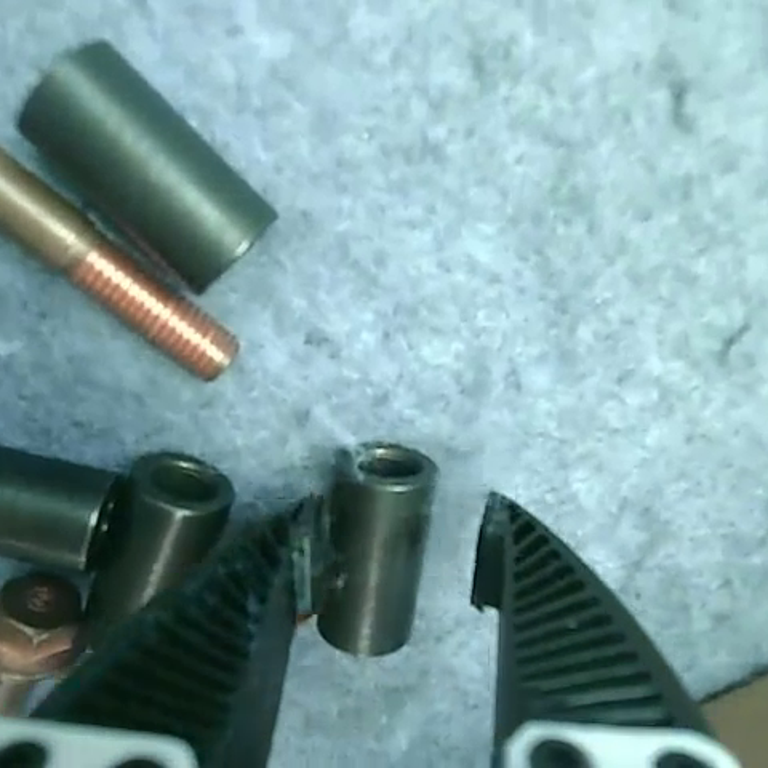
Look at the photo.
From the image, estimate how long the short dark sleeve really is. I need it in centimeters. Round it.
Physically, the short dark sleeve is about 4 centimetres in length.
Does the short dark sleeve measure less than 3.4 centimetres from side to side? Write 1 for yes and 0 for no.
1
